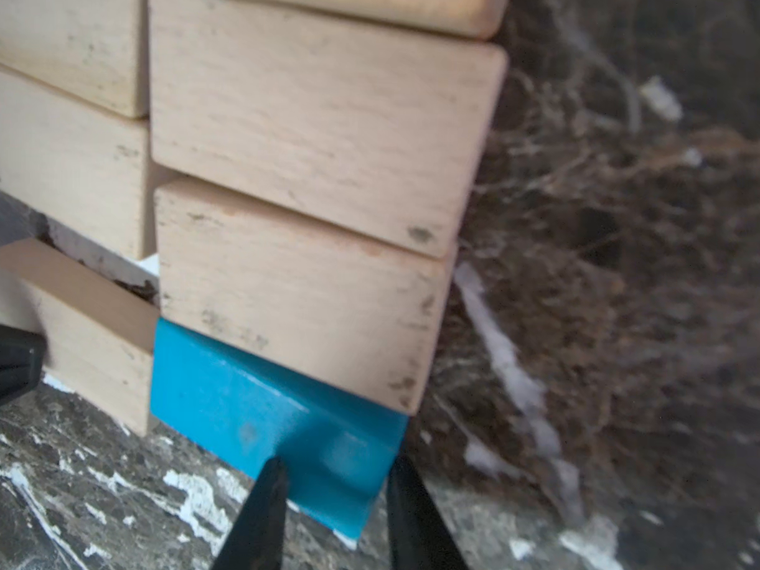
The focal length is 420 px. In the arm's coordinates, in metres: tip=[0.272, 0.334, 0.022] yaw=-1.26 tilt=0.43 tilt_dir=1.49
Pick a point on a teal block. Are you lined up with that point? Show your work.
Teal block: pixel (257, 406)
Spot straight below the gripper: (336, 482)
Error right in the image ≈ -0.016 m
Error up in the image ≈ 0.019 m
Image right, in the arm's axes = (cos(yaw), sin(yaw)) = (cos(-1.26), sin(-1.26)) = (0.306, -0.952)
Image up, in the arm's axes = (-sin(yaw), cos(yaw)) = (0.952, 0.306)
Move = error right * image right + error up * image up = -0.016 * (0.306, -0.952) + 0.019 * (0.952, 0.306) = (0.013, 0.021) m
Goal = tip + move = (0.272, 0.334) + (0.013, 0.021) = (0.285, 0.355) m
Distance to move = sqrt(0.013^2 + 0.021^2) = 0.025 m
Lined up (within 0.02 m)? 0.025 >= 0.02, so no
